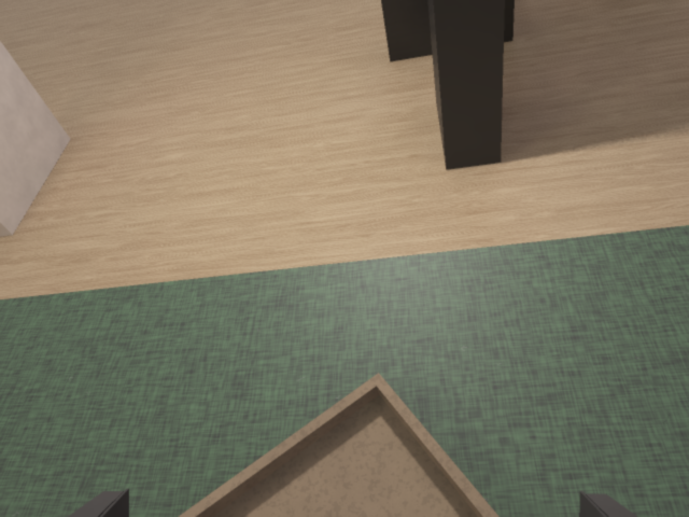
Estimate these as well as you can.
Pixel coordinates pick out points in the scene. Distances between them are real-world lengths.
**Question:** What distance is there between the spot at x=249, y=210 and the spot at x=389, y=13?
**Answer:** 0.88 m.

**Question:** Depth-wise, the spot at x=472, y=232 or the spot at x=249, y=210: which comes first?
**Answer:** The spot at x=472, y=232.

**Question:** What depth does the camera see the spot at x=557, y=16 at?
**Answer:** 1.97 m.

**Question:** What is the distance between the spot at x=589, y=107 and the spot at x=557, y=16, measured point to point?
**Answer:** 0.58 m.

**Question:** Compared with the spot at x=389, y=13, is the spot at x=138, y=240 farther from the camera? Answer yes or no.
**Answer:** No.

